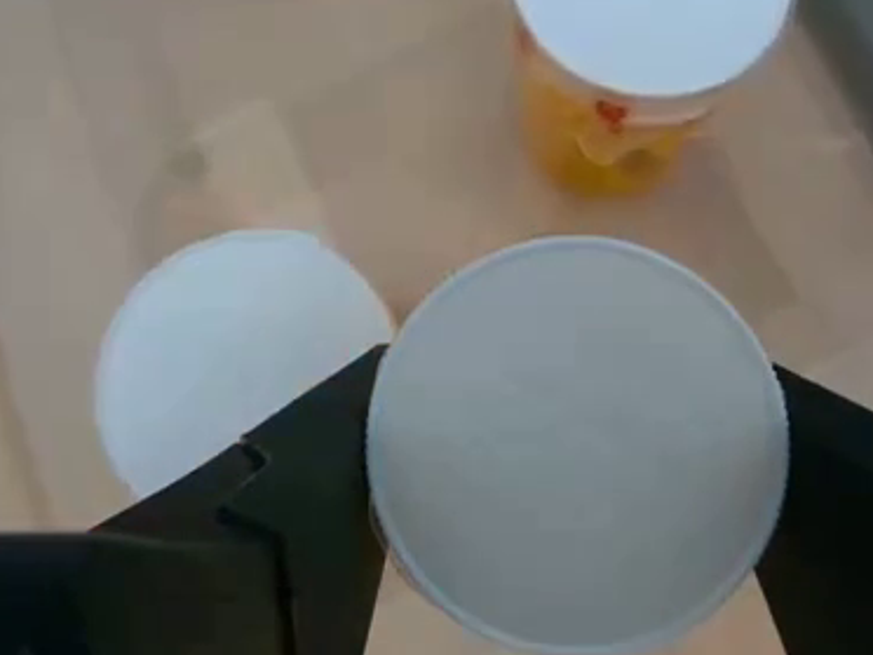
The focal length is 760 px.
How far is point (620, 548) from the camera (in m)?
0.08
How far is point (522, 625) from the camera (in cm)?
7.7
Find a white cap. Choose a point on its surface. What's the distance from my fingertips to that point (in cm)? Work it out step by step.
Where the fingertips would meet: pixel (572, 374), depth ≈ 10.9 cm
White cap: pixel (580, 412), depth ≈ 8.3 cm
Forward = object depth - fingertip depth = 8.3 - 10.9 = -2.6 cm
Right of the fingertips ≈ -0.2 cm
Down from the fingertips ≈ 0.0 cm
Total distance = √(forward² + right² + down²) = √((-2.6)² + (-0.2)² + 0.0²) = 2.6 cm
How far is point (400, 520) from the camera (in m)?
0.08
